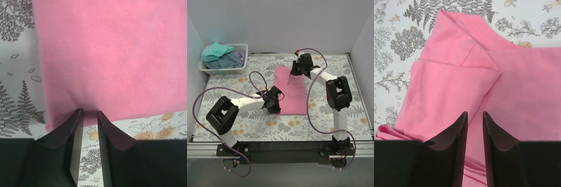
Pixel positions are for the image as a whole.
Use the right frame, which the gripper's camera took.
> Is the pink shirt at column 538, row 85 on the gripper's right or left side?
Confirmed: right.
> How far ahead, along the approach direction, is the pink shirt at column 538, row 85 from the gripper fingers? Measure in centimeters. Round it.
5 centimeters or so.
